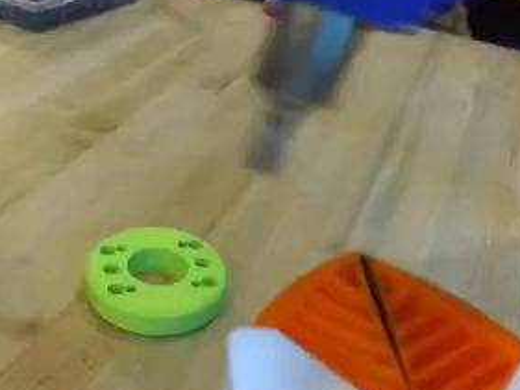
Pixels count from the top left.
How wide does the hand have to open to take the green disc at pixel x=156, y=276? No need to be exact. Reply in plain English.
The true width of the green disc at pixel x=156, y=276 is 8 centimeters.
How far away does the green disc at pixel x=156, y=276 sit from the point where this was shot? No need to be exact. Reply in plain English.
From the viewpoint of this photo, the green disc at pixel x=156, y=276 is 43 centimeters away.
